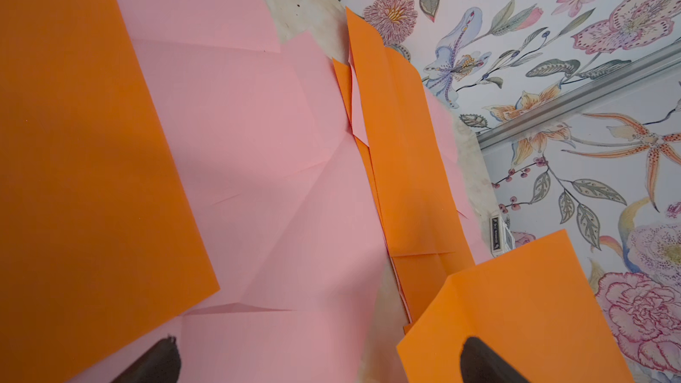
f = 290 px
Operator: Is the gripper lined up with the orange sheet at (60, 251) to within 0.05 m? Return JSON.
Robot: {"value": false}
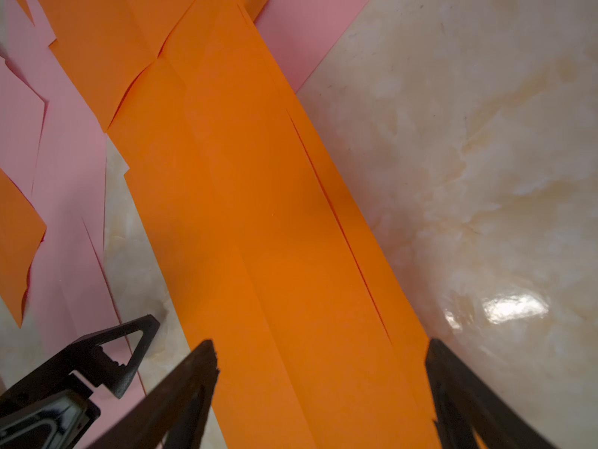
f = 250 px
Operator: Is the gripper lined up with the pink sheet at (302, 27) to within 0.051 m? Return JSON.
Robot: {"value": false}
